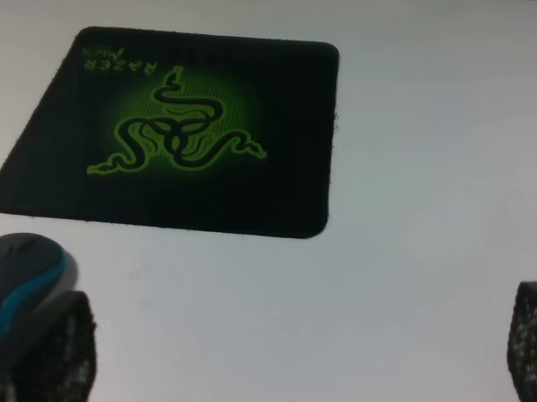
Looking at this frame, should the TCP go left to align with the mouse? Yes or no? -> Yes
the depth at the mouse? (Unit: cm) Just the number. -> 38.4
